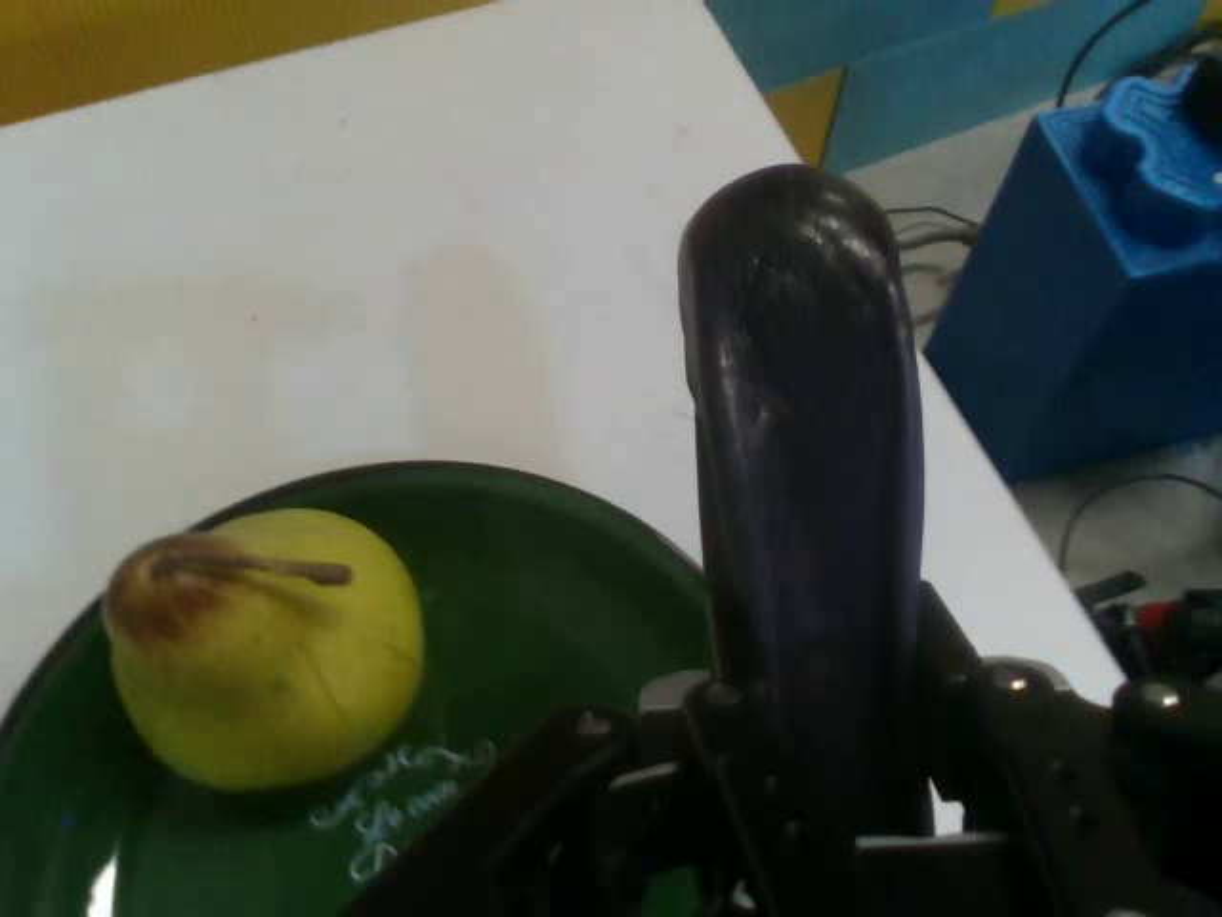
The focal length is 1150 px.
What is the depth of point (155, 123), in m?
0.460
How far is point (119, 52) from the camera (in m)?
0.576
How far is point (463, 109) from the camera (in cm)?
47.3
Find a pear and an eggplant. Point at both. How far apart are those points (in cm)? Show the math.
Pear: pixel (270, 640), depth ≈ 27.8 cm
Eggplant: pixel (812, 497), depth ≈ 16.2 cm
Gap across the image ≈ 11.6 cm
Depth gap = 27.8 - 16.2 = 11.6 cm
Straight-line distance = sqrt(gap across the image^2 + depth gap^2) = sqrt(11.6^2 + 11.6^2) = 16.4 cm
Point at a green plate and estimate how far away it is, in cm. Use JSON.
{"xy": [556, 595], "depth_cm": 35.6}
